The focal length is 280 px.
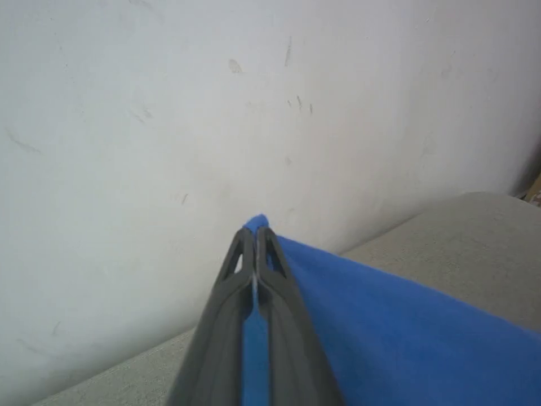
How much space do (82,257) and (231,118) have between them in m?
0.230

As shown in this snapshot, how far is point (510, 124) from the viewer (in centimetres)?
64.3

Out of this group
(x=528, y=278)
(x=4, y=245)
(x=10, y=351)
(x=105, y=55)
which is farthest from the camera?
(x=528, y=278)

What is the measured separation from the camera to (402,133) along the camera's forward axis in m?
0.465

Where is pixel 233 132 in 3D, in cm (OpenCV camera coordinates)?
(-4.3, -7.9, 31.6)

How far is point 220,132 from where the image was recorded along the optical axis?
30.8cm

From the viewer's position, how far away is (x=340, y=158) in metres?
0.422

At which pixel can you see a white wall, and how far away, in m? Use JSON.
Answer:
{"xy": [75, 113], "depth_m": 0.234}

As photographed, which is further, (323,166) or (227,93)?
(323,166)

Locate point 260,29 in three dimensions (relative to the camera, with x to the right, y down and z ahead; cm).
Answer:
(-1.0, -17.0, 27.5)

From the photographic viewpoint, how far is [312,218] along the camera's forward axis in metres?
0.462

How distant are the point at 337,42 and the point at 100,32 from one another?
0.796 feet

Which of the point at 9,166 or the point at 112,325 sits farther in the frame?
the point at 112,325

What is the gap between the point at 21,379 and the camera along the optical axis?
34.3 centimetres

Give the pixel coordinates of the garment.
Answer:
(384,339)

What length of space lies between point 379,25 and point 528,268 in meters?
0.377

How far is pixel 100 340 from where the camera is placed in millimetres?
376

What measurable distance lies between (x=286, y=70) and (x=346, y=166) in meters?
0.186

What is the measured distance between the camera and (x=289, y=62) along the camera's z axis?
1.009 ft
